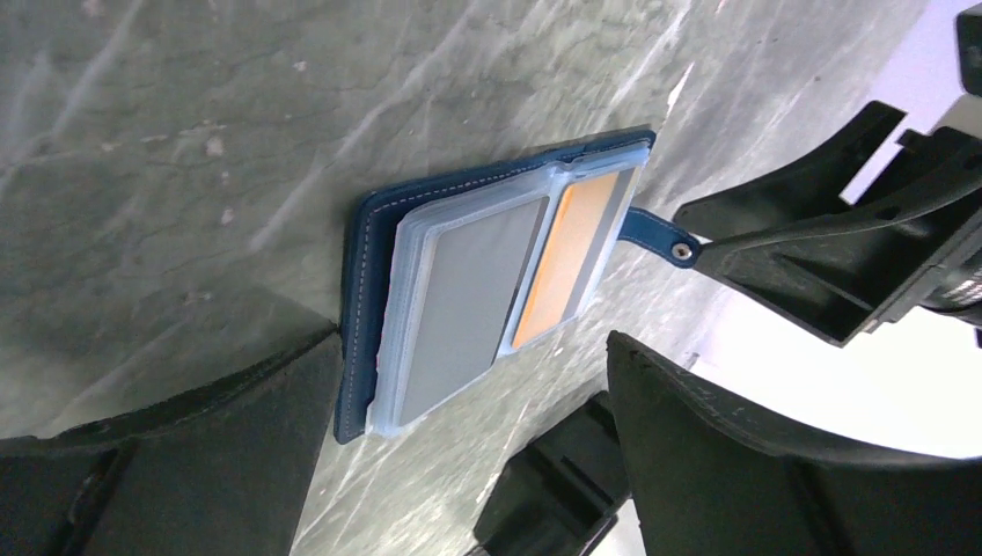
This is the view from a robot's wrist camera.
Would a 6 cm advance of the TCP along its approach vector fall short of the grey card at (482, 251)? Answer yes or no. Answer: no
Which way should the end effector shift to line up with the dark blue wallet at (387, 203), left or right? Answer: left
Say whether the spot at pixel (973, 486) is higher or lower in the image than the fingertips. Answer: lower
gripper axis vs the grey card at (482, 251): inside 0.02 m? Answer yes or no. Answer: yes
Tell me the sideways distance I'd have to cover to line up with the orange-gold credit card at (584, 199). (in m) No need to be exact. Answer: right by 0.04 m
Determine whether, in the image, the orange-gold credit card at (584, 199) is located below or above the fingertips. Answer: above
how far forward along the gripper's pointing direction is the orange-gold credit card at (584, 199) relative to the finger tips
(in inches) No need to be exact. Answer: 3 in
